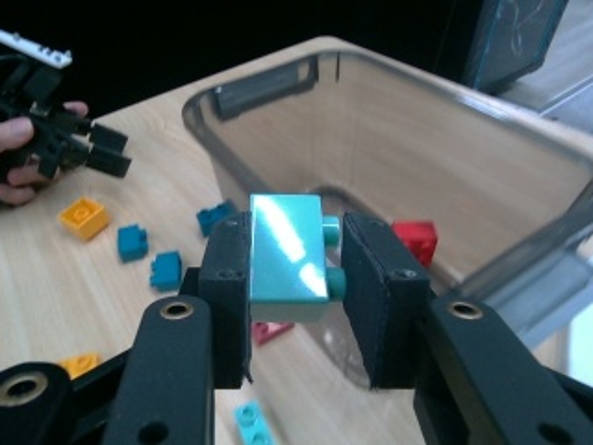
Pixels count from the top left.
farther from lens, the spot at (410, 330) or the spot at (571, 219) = the spot at (571, 219)
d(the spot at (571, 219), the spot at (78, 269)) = 355 mm
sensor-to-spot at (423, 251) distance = 316 mm
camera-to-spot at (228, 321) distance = 74 mm
